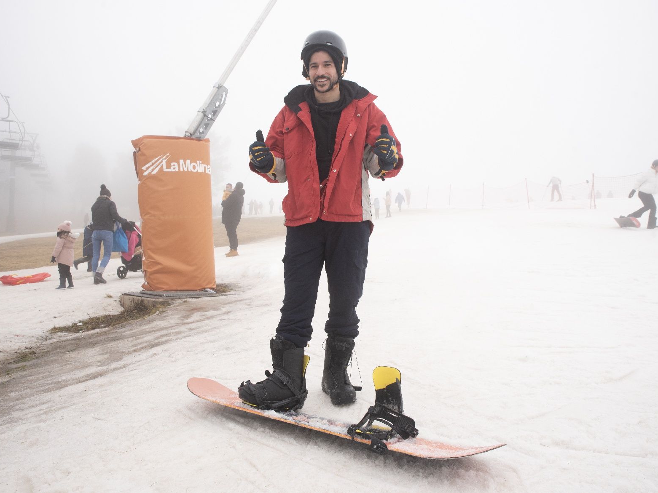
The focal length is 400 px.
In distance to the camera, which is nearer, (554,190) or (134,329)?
(134,329)

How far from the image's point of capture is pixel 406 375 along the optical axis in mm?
2614

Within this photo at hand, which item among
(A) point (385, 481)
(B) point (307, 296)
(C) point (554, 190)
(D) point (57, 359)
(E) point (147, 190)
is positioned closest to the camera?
(A) point (385, 481)

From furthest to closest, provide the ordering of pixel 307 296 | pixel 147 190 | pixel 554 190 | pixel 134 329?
1. pixel 554 190
2. pixel 147 190
3. pixel 134 329
4. pixel 307 296

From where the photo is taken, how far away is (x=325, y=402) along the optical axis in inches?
89.8

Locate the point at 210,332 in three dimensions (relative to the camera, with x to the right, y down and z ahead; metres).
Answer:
(-1.16, 0.84, 3.95)

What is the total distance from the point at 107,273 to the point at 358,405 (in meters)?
9.65

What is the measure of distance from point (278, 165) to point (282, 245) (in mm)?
11742

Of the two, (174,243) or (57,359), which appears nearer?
(57,359)

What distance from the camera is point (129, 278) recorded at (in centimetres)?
893

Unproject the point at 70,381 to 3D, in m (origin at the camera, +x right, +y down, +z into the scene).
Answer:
(-1.86, 0.97, 2.95)

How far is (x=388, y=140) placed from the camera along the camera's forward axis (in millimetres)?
2171

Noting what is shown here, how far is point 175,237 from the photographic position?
233 inches

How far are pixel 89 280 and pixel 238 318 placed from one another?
6.26m

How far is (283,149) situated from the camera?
7.96 ft

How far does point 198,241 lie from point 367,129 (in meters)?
4.38

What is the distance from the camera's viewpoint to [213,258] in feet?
21.0

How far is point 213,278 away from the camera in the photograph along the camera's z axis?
21.2 ft

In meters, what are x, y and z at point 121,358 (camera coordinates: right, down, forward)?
(-1.74, 0.94, 3.43)

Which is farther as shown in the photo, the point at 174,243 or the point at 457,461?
the point at 174,243

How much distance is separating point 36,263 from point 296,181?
47.5ft

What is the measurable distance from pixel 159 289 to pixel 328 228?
14.9ft

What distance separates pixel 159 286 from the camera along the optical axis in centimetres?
600
